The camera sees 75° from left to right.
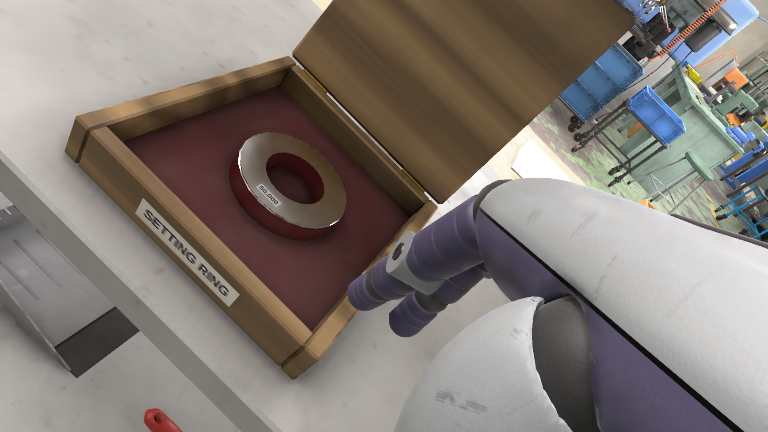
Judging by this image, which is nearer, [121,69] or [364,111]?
[121,69]

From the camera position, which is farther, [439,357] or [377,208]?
[377,208]

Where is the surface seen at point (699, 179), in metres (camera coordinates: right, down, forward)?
(4.539, -0.525, 7.215)

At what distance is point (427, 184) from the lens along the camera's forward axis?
18.38 inches

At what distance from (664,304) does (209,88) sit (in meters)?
0.365

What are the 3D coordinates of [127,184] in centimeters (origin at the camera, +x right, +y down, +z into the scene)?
(-15.1, -1.9, 29.5)

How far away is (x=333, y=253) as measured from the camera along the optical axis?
0.385 metres

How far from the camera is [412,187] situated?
1.514 ft

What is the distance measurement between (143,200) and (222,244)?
2.06 inches

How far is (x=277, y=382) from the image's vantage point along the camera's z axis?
30.4cm

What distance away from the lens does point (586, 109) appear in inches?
176.82

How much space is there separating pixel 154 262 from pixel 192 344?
0.183 ft

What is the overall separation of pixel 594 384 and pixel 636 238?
2.4cm

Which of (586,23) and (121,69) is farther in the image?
(586,23)

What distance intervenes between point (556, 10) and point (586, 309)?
1.274 feet

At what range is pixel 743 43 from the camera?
44.249ft

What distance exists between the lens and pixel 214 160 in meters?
0.367

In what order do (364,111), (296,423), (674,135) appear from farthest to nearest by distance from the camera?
(674,135), (364,111), (296,423)

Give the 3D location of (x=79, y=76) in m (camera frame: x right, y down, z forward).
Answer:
(-0.212, -0.097, 0.349)

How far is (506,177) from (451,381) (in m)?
1.013

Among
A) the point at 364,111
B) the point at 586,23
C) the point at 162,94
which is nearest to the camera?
the point at 162,94

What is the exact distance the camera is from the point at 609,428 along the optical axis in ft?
0.217

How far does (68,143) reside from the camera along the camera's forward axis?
30.2 cm
